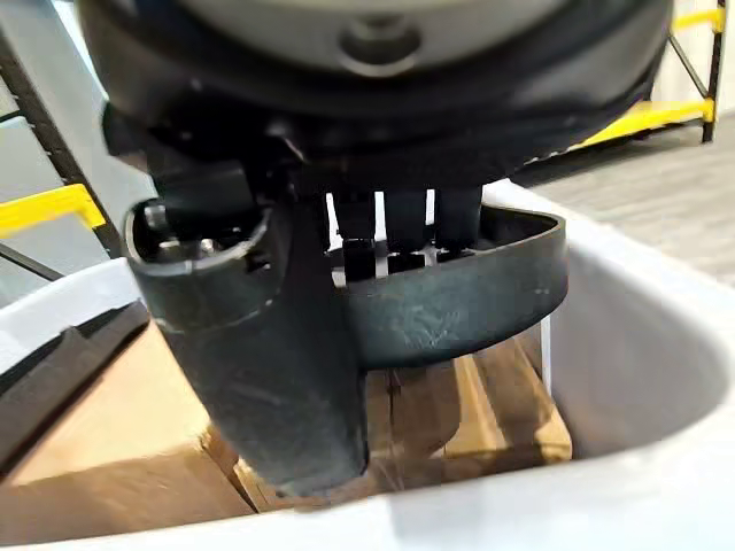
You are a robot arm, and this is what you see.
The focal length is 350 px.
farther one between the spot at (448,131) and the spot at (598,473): the spot at (598,473)
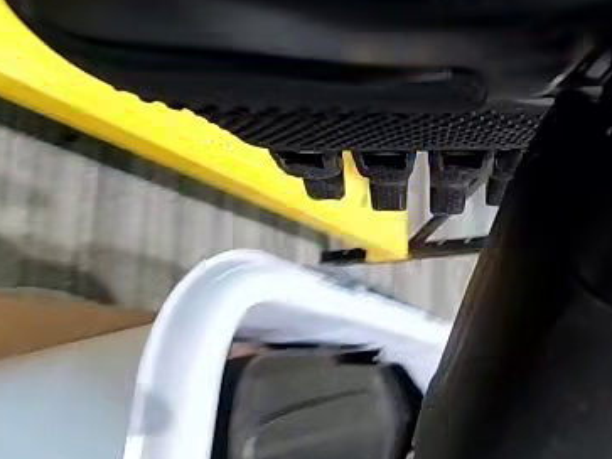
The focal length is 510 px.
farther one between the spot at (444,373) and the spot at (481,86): the spot at (444,373)
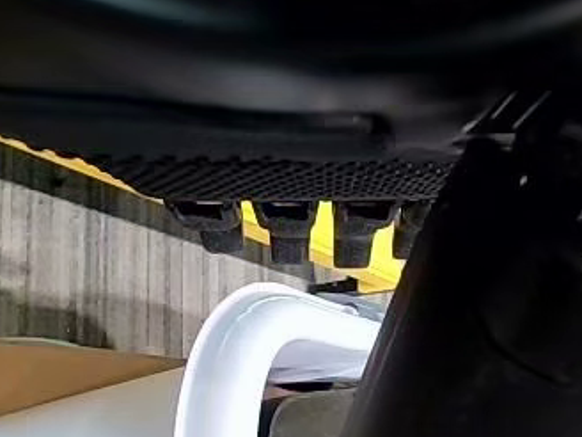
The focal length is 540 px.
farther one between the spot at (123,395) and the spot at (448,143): the spot at (123,395)
